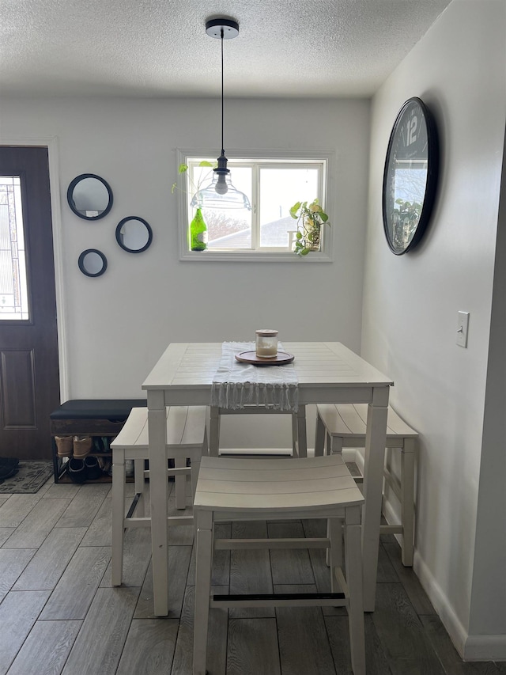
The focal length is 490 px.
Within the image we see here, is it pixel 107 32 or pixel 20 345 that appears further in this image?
pixel 20 345

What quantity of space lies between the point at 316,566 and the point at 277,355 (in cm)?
99

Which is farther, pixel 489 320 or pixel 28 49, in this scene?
pixel 28 49

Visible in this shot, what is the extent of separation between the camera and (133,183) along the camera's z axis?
10.2ft

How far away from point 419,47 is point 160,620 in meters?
2.67

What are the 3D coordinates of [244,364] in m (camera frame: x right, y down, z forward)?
(-0.03, 0.11, 2.04)

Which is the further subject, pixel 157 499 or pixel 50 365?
pixel 50 365

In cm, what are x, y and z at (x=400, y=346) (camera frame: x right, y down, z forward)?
(75, 5, 250)

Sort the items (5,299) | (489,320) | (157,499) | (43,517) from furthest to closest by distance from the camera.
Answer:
(5,299), (43,517), (157,499), (489,320)

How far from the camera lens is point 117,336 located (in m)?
3.24

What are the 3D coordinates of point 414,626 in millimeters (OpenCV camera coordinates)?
(612, 1093, 1859)

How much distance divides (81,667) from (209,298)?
2.11 meters

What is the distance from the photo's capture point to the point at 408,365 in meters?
2.38

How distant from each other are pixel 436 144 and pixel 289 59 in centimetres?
97

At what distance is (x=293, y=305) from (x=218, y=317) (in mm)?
504

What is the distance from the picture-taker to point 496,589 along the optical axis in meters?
1.68

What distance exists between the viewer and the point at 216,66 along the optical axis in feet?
8.32

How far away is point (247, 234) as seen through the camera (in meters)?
3.27

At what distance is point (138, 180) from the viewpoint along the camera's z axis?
3104 mm

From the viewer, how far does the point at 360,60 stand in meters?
2.48

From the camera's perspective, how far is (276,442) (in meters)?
3.38

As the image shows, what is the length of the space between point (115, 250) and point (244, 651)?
2.35 m

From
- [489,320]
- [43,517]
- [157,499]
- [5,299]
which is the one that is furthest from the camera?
[5,299]
